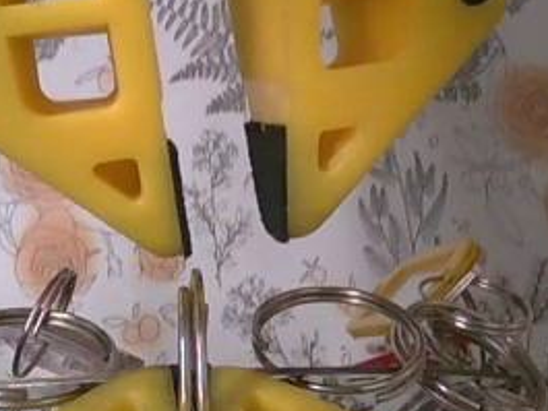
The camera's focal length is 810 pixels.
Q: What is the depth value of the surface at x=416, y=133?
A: 12.7 inches
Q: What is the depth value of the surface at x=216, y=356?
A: 11.4 inches
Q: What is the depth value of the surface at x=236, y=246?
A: 11.9 inches
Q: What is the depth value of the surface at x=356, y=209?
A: 12.3 inches
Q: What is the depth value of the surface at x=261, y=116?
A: 4.1 inches
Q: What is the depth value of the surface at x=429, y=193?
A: 12.5 inches
